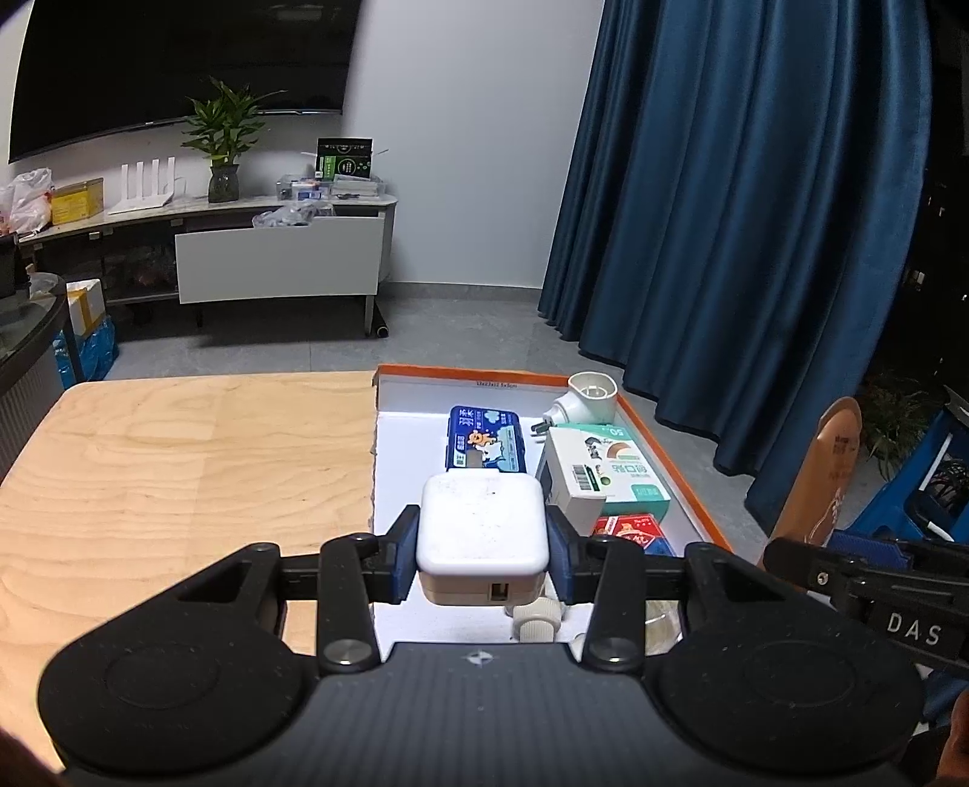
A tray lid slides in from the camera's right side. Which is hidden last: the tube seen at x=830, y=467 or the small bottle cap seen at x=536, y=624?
the small bottle cap

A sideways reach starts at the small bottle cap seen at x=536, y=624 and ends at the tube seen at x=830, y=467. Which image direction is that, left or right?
right

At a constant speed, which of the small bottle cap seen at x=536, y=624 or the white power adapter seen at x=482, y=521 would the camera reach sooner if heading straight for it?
the white power adapter

